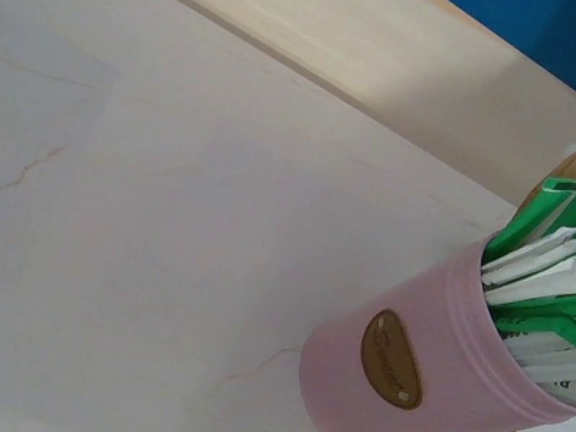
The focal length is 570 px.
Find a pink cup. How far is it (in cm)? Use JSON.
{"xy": [441, 382], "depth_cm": 29.8}
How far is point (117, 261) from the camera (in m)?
0.369
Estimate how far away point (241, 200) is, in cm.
44.4
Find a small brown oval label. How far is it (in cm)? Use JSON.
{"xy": [389, 365], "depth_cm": 32.4}
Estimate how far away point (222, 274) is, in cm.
40.4
